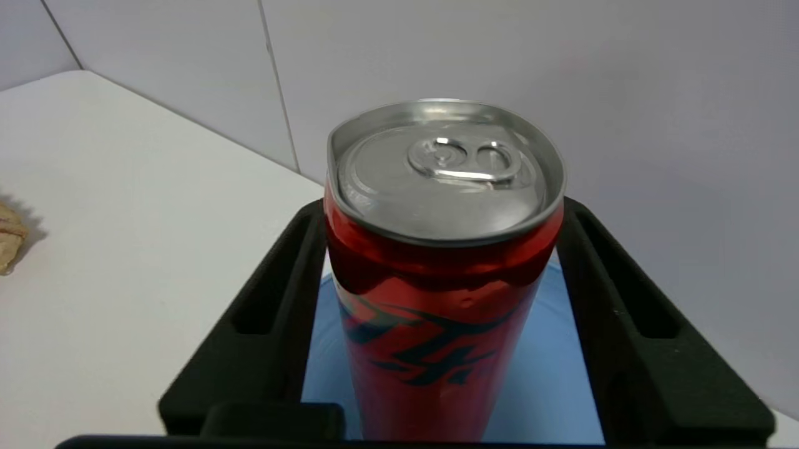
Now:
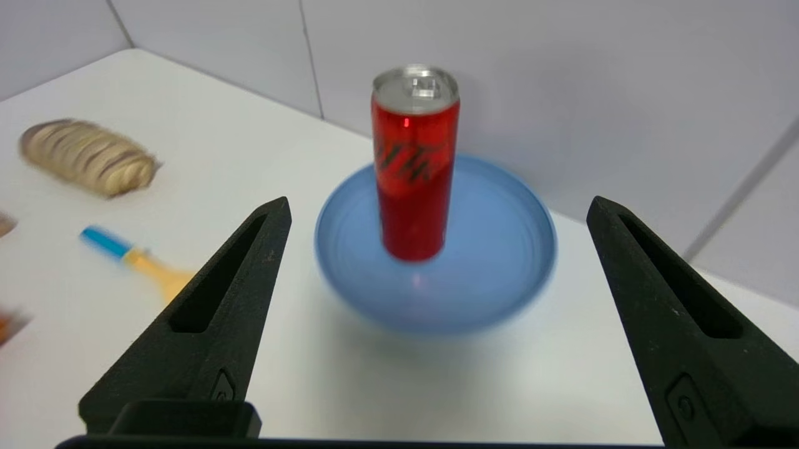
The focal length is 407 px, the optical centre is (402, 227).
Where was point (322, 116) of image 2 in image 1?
[296, 171]
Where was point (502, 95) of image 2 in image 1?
[596, 163]
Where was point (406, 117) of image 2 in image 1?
[416, 248]
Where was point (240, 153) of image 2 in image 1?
[170, 221]
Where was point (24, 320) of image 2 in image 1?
out of view
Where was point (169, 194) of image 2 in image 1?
[40, 285]
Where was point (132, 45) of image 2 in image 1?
[80, 66]
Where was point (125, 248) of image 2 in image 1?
out of view
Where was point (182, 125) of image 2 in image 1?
[102, 174]
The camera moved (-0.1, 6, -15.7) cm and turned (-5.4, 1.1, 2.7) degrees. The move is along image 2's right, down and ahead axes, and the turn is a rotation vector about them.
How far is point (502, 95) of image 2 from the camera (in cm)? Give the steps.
Same point in image 1: (596, 163)
Lens distortion: small
Corrected for the turn = (596, 163) rotated by (5.4, -1.1, -2.7) degrees = (586, 115)
Parallax in x = 586 - 502 = 84 px
Pixels from centre = 586 - 402 = 184 px
Depth = (focal length * move right - pixels from centre * move ahead) / parallax = (407 * (-0.1) - 184 * (-15.7)) / 84 = (-40.7 - (-2888.8)) / 84 = 2848.1 / 84 = 33.9 cm
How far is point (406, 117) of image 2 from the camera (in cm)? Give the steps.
Same point in image 1: (416, 248)
Lens distortion: small
Corrected for the turn = (416, 248) rotated by (5.4, -1.1, -2.7) degrees = (408, 209)
Parallax in y = 209 - 117 = 92 px
Pixels from centre = 209 - 227 = -18 px
Depth = (focal length * move down - pixels from centre * move ahead) / parallax = (407 * 6 - (-18) * (-15.7)) / 92 = (2442 - 282.6) / 92 = 2159.4 / 92 = 23.5 cm
